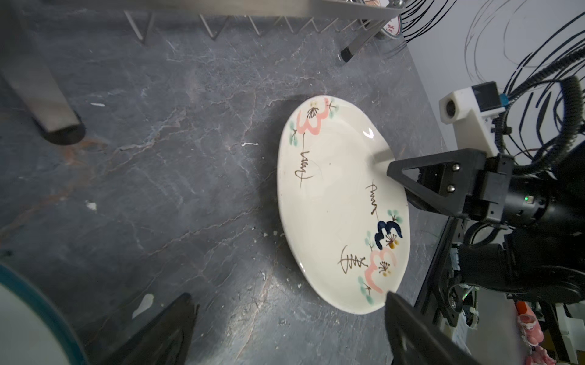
What distance is the surface at [301, 220] from the camera at?
Answer: 17.1 centimetres
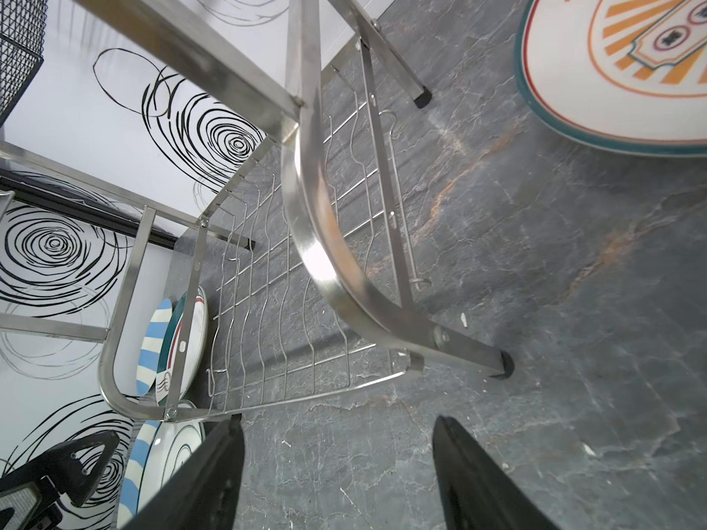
What distance is the surface at [241, 322] from the camera at?
Answer: 41.4 centimetres
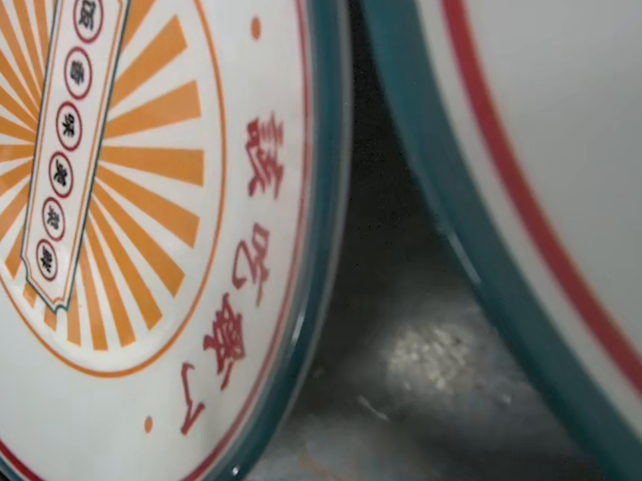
What distance is the surface at [474, 338] from the camera at?
Answer: 9.3 centimetres
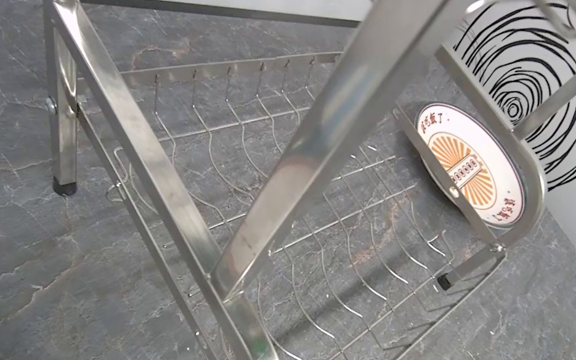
What distance is the surface at [470, 63] from the camera at?
Answer: 81.0 centimetres
